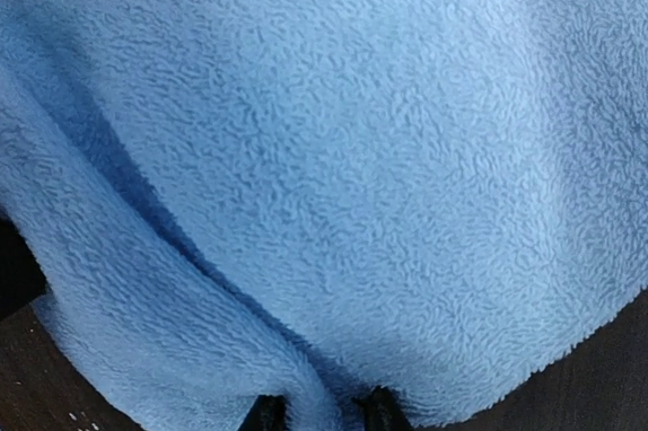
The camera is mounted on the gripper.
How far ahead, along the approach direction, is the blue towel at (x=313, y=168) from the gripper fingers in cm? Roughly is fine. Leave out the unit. 1
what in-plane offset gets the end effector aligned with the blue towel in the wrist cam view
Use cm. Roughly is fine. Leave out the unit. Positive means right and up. (0, 6)
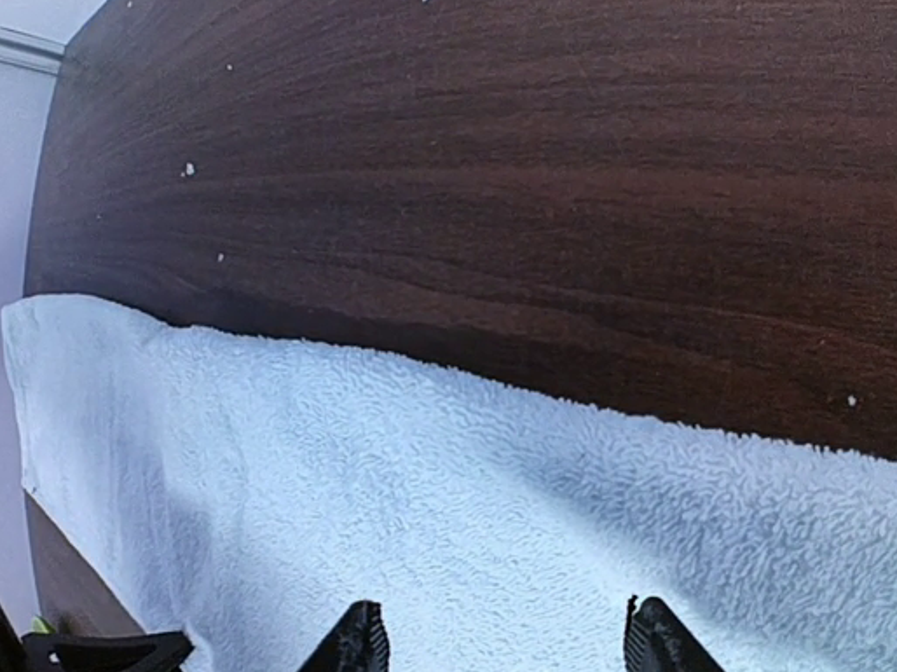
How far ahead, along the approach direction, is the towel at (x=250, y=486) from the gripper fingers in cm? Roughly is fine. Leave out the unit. 8
